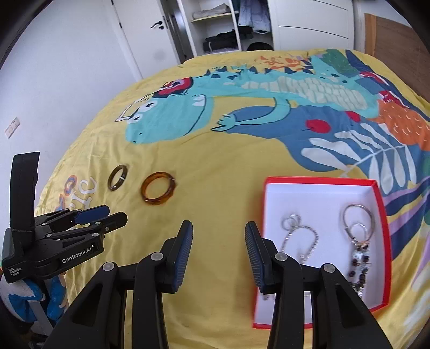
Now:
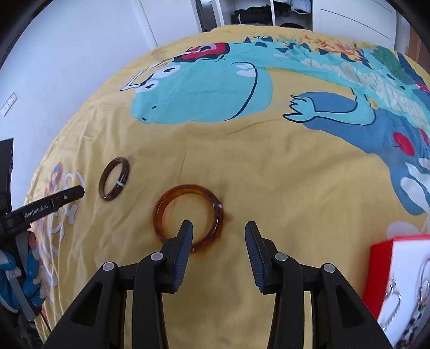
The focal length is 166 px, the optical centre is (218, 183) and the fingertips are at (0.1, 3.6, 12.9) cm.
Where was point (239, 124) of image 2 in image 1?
[186, 138]
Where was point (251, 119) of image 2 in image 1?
[194, 134]
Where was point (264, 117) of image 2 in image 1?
[201, 132]
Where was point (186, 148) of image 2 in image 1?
[158, 155]
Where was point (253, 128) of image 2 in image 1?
[193, 139]
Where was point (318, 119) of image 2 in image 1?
[237, 126]
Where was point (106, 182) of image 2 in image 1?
[112, 180]
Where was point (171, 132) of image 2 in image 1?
[150, 148]
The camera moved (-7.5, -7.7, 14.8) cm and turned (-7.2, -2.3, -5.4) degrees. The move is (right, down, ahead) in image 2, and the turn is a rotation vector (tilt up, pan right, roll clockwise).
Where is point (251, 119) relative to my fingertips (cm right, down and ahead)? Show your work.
In image 1: (194, 134)
Lens distortion: too large to triangulate
Estimated depth ≈ 20.6 cm
Right of the camera ≈ 4.4 cm
Down from the camera ≈ -8.5 cm
From the fingertips = (right, down, depth) - fingertips = (4.4, -8.5, 20.6) - (0.1, 3.6, 12.9) = (4.3, -12.1, 7.7) cm
Would the fingertips close on that exact spot? no
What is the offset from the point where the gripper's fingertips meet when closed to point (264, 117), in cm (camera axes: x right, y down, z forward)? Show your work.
In image 1: (201, 132)
Lens distortion: too large to triangulate
Estimated depth ≈ 20.4 cm
Right of the camera ≈ 6.2 cm
Down from the camera ≈ -8.7 cm
From the fingertips = (right, down, depth) - fingertips = (6.2, -8.7, 20.4) - (0.1, 3.6, 12.9) = (6.1, -12.3, 7.5) cm
Would the fingertips close on that exact spot? no
